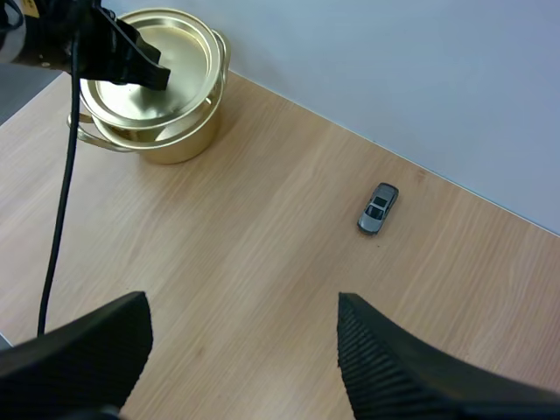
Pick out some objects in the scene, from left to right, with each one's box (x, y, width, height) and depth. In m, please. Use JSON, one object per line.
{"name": "gold metal pot", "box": [78, 9, 152, 155], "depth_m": 0.383}
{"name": "gray toy car", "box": [358, 183, 41, 51], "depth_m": 0.387}

